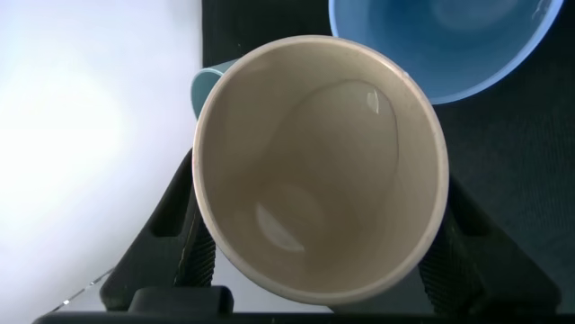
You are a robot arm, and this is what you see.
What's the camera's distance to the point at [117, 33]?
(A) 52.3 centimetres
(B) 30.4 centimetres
B
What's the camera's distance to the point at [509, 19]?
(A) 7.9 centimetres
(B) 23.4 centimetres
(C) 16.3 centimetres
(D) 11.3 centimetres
C
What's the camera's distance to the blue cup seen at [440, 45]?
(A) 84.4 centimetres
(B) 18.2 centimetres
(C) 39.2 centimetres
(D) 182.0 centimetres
B
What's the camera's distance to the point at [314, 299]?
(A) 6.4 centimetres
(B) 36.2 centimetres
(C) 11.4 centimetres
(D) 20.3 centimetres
A
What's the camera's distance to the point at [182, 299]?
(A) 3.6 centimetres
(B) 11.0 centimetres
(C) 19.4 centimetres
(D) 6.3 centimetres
D
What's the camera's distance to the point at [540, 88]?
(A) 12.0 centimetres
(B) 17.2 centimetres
B
